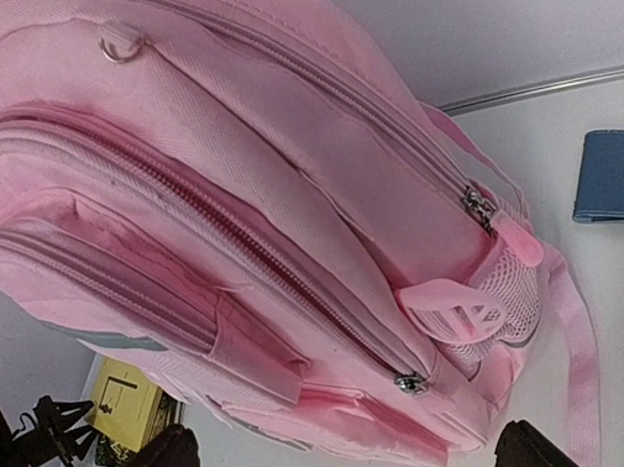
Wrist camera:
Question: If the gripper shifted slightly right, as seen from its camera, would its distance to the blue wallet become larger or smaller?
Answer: smaller

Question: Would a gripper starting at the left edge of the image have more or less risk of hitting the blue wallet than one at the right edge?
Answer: less

